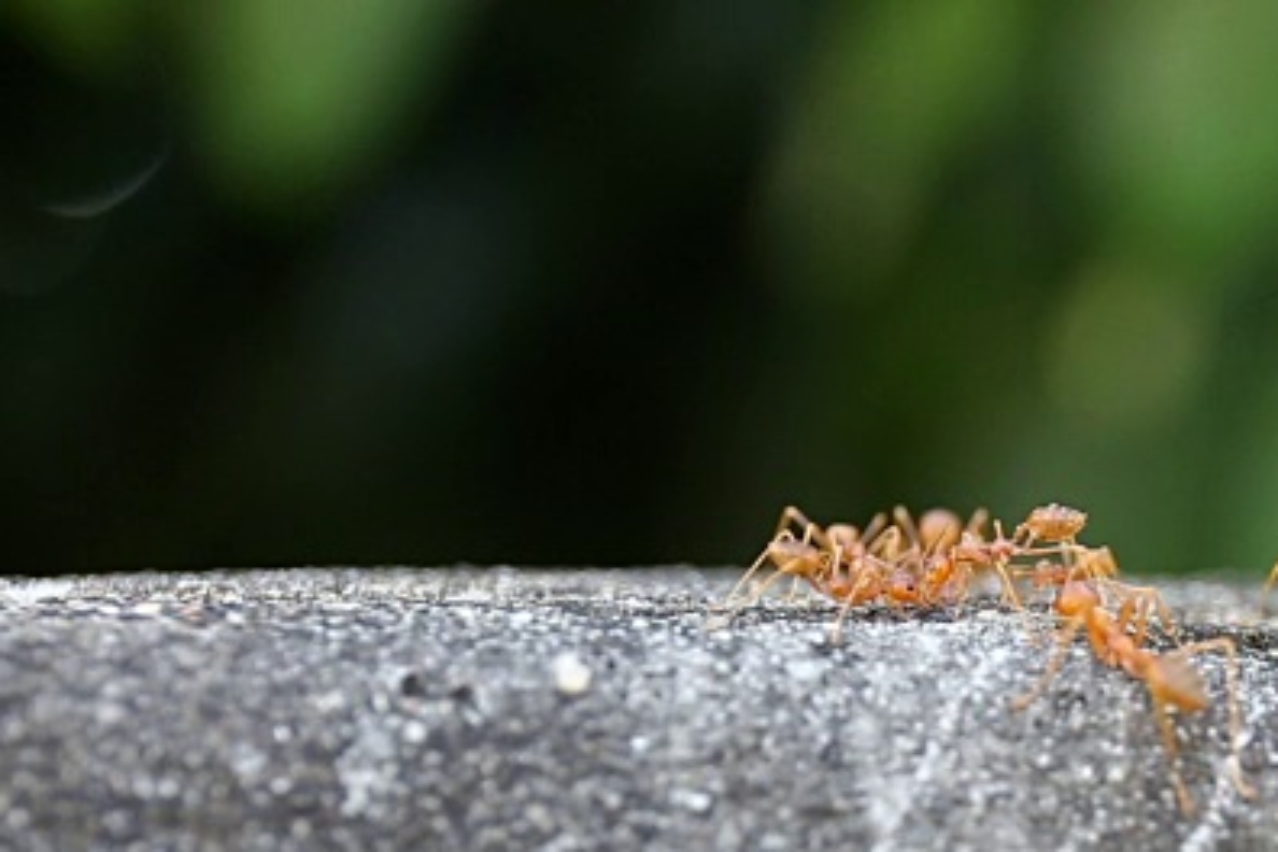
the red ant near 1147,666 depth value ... 0.18 m.
